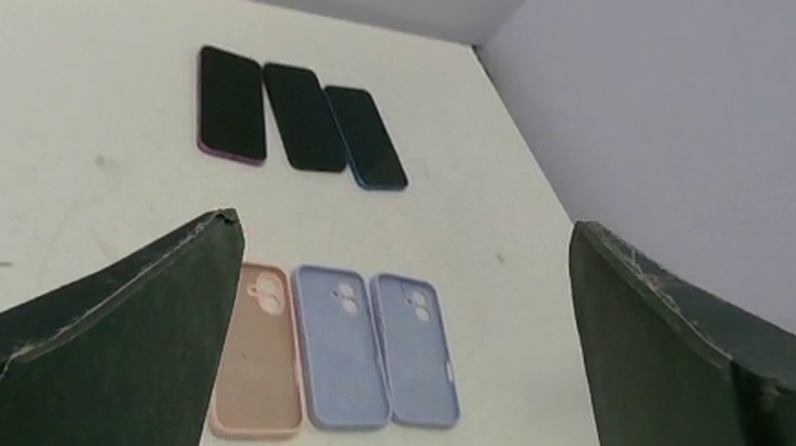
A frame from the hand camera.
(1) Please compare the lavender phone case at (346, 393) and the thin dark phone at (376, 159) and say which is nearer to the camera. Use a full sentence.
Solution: From the camera's viewpoint, the closer of the lavender phone case at (346, 393) and the thin dark phone at (376, 159) is the lavender phone case.
